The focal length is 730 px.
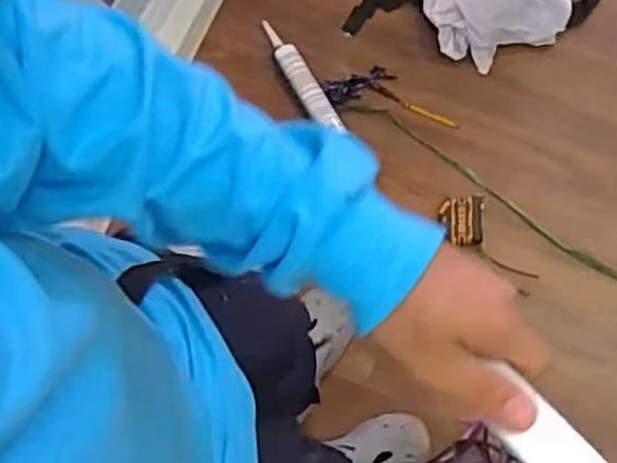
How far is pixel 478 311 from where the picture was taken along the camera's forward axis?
1.217 feet

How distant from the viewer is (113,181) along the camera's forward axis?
0.359m

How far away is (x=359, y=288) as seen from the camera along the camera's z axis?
14.47 inches

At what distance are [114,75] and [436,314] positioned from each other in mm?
190

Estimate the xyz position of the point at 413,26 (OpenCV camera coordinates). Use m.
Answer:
(0.213, -0.412, 1.435)

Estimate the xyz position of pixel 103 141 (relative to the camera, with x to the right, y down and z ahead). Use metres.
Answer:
(-0.089, -0.041, 0.350)

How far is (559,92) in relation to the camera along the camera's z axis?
133.7cm

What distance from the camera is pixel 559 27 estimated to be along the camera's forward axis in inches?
51.50

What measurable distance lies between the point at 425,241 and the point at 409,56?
110.8 cm

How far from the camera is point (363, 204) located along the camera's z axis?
37.5 centimetres

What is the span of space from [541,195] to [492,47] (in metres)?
0.302

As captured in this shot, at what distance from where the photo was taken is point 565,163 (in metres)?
1.313

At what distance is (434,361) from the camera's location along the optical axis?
36.4 cm

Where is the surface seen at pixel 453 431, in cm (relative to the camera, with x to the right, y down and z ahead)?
(25.2, 34.2, 124.1)

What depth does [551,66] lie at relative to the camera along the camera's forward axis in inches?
53.45

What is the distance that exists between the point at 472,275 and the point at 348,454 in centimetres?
89.7
